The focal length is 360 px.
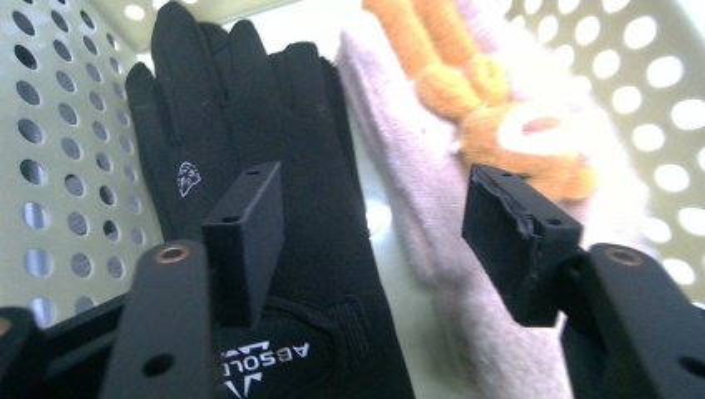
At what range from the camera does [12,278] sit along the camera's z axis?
0.325 feet

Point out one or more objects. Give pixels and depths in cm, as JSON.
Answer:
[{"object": "black glove", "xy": [251, 125], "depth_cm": 15.1}, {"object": "pale pink fuzzy cloth", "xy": [424, 206], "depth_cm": 14.0}]

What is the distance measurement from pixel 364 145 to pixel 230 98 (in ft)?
0.212

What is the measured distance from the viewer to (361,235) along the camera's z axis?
14.0 centimetres

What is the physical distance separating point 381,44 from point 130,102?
124 millimetres

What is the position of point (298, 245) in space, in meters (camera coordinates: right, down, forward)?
(-0.020, 0.017, 0.133)

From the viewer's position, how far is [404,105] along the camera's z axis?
0.150 meters

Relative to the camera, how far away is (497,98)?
0.456 ft

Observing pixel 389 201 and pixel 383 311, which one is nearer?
pixel 383 311

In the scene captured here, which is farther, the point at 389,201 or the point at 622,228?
the point at 389,201

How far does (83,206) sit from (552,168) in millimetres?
166

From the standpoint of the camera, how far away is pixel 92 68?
6.34 inches

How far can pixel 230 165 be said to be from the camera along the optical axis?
0.477ft

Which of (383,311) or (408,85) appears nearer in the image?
(383,311)

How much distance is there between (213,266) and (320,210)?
0.064 meters

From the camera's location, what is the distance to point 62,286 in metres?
0.112

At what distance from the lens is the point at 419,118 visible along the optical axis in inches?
5.78

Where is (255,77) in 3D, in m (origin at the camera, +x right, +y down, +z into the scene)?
(-0.043, -0.054, 0.160)
